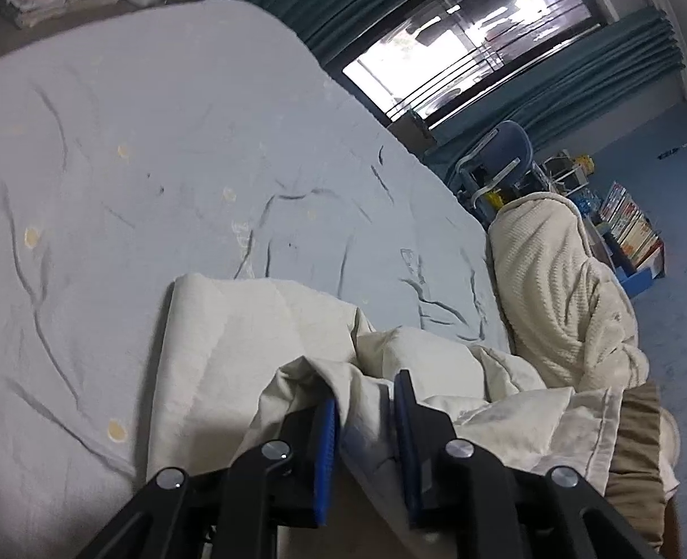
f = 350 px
Q1. Give me the depth of the surface at (208, 458).
A1. around 0.16 metres

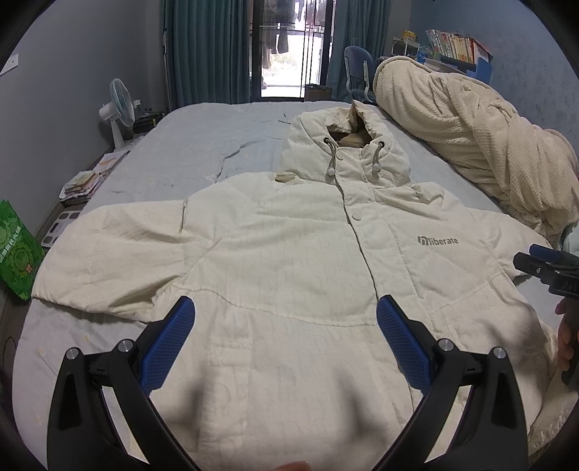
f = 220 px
Q2. Give me the depth of the surface at (305, 186).
A2. around 0.36 metres

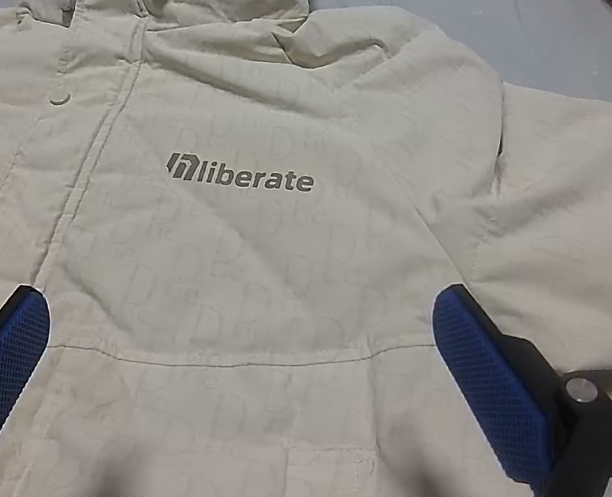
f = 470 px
Q3. Give me the depth of the surface at (387, 470).
A3. around 0.18 metres

